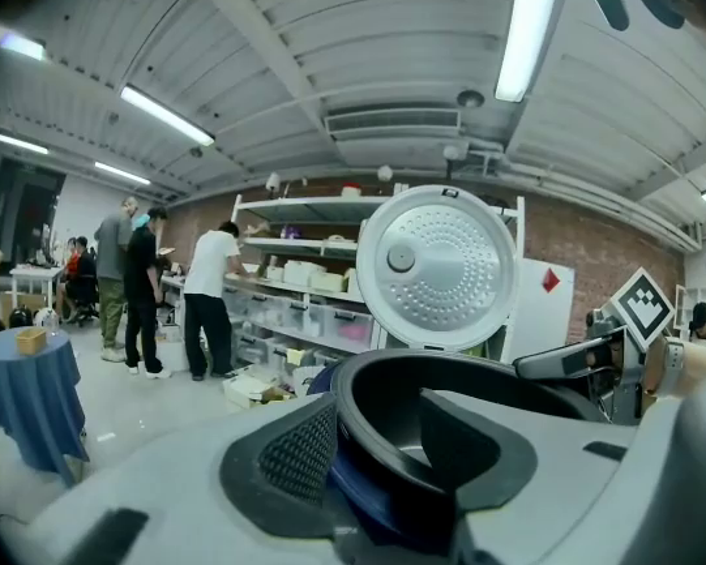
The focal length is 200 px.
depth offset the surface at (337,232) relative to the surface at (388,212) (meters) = 2.1
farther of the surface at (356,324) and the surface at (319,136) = surface at (319,136)
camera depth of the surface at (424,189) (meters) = 0.3
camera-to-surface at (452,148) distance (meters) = 1.4
